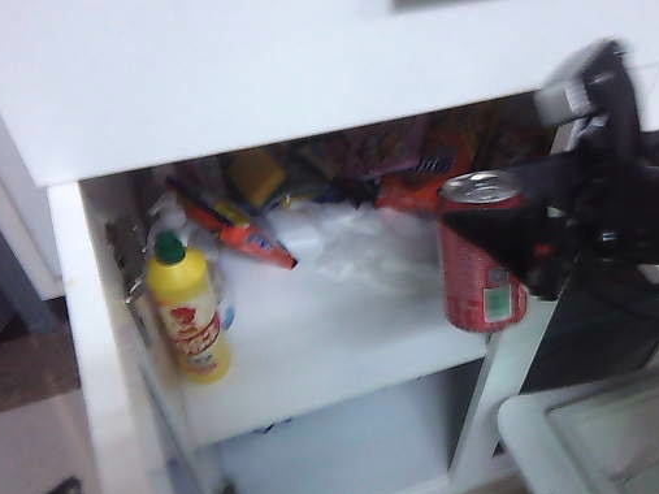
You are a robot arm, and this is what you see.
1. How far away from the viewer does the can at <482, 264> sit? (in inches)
15.5
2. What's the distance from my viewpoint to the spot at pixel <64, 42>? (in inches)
12.4
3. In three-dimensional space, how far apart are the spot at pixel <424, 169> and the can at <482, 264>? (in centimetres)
47.6
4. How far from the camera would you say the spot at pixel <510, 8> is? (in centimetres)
39.0
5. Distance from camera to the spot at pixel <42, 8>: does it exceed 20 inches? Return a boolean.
False
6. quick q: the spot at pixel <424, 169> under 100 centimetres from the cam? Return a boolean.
True
